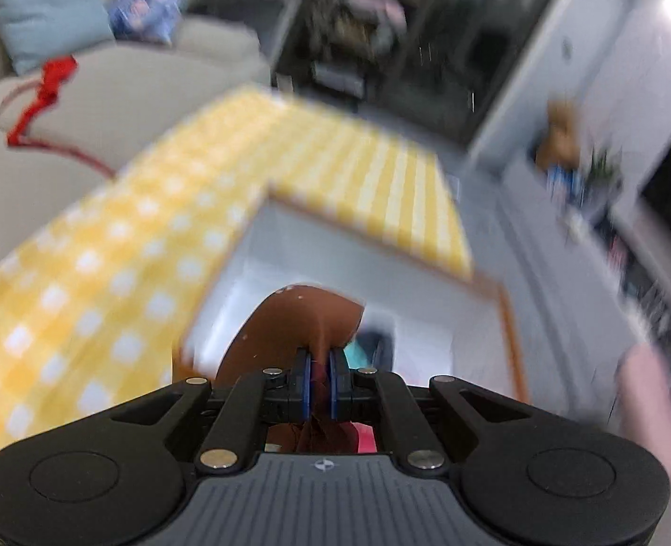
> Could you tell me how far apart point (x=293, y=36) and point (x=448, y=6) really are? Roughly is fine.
45 in.
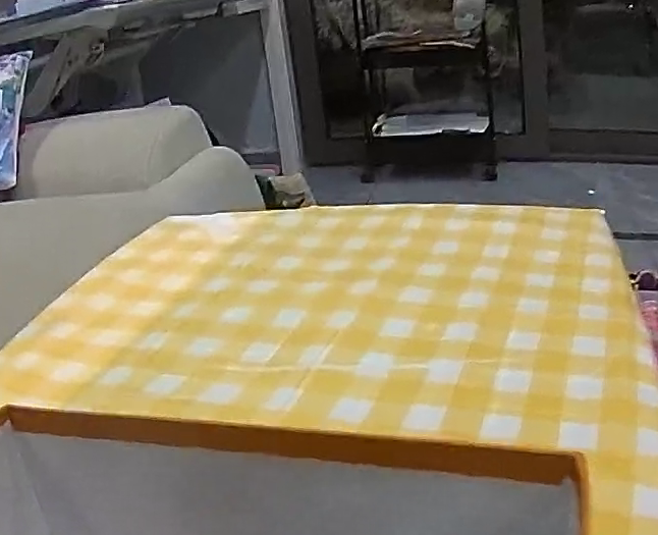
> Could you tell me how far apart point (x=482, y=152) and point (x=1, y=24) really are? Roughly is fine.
60 in.
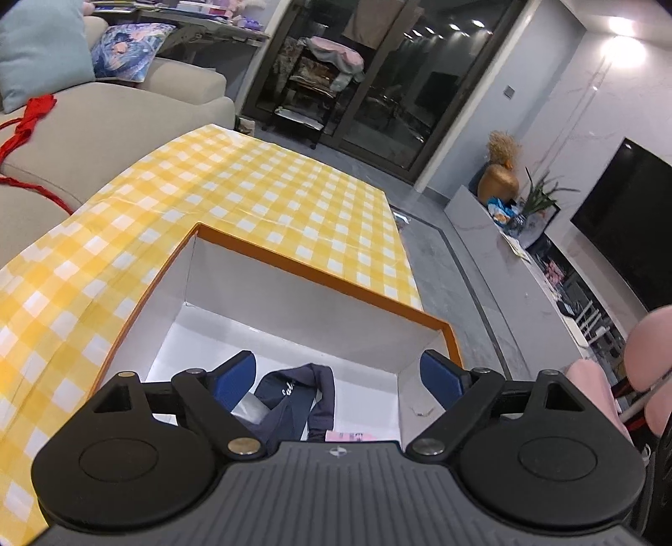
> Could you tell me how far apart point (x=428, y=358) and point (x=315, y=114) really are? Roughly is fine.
98 in.
